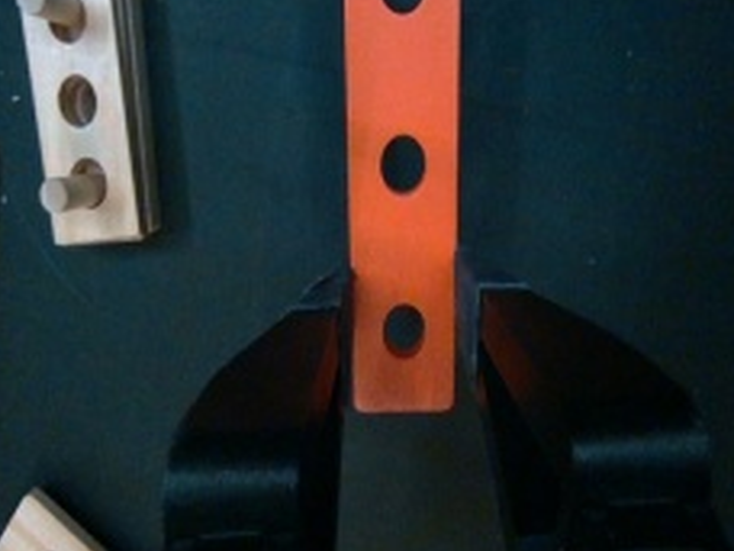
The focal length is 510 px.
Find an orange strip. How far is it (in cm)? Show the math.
Pixel: (404, 69)
Endpoints: (349, 145), (455, 145)
Size in the image = 455 - 349 = 106 px
Actual size ≈ 2.7 cm
Distance = focal length * actual size / size in the image = 510 * 2.7 / 106 = 13.0 cm
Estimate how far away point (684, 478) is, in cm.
7.1
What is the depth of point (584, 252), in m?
0.17
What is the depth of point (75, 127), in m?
0.15
